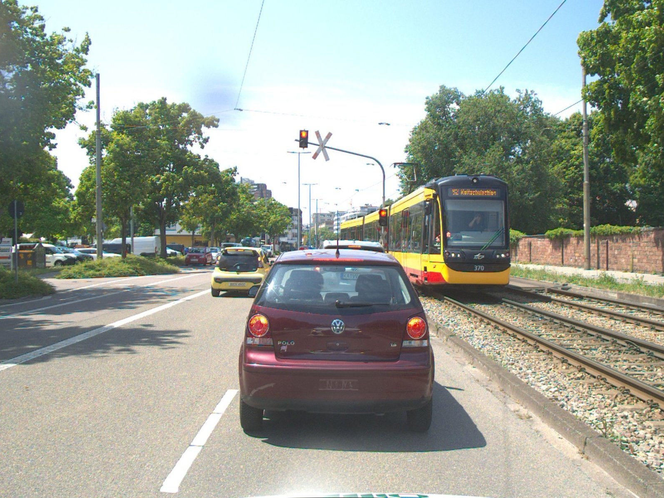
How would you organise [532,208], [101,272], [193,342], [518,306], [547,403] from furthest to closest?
[532,208] > [101,272] > [518,306] > [193,342] > [547,403]

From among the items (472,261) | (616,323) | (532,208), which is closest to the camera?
(616,323)

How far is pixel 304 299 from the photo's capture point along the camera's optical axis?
18.3 feet

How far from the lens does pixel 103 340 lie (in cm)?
1067

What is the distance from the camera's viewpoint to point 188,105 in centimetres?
5043

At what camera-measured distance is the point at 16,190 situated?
4160cm

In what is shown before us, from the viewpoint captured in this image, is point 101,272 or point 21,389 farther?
point 101,272

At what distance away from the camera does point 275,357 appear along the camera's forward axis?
518cm

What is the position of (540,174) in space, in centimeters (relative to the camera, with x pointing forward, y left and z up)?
(7087, -2219, 755)

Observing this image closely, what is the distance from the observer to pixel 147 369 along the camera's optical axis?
8.21 meters

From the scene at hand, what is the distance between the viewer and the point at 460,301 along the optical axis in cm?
1918

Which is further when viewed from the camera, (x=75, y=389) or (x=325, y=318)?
(x=75, y=389)

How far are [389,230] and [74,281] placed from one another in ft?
49.3

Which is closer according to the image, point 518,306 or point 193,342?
point 193,342

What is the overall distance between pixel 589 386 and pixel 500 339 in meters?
3.89

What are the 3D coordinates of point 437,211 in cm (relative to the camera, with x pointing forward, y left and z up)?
(2009, -317, 109)

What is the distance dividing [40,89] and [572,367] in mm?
18486

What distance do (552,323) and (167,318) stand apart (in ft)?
26.4

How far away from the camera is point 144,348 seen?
988cm

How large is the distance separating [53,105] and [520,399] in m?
19.3

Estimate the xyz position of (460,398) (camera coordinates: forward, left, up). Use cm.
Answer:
(696, -134, -148)

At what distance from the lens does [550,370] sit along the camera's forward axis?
8522mm

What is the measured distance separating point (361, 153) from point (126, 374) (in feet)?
76.4
